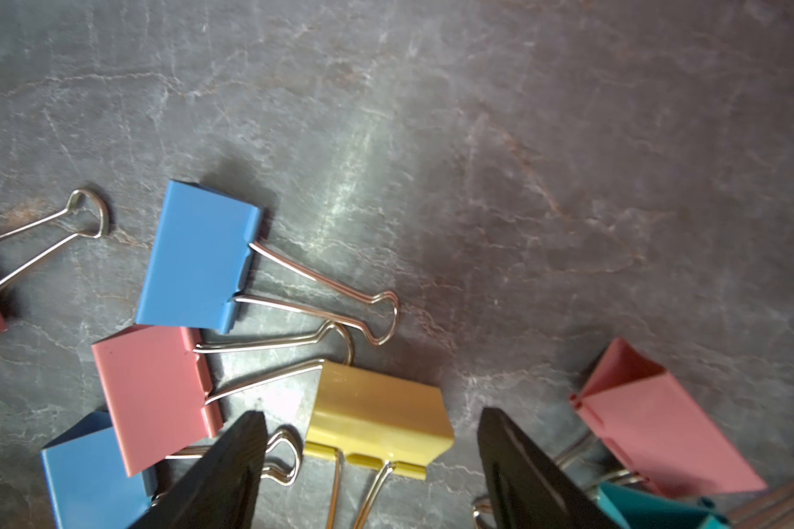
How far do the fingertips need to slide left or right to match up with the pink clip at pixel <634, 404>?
right 9.2 cm
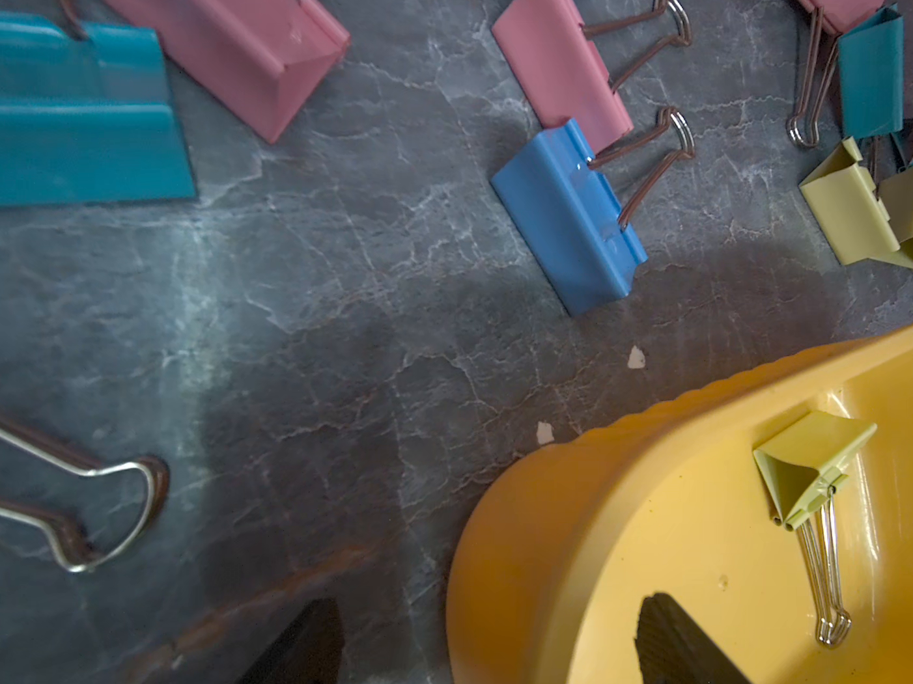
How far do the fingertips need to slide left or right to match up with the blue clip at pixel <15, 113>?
left 8.0 cm
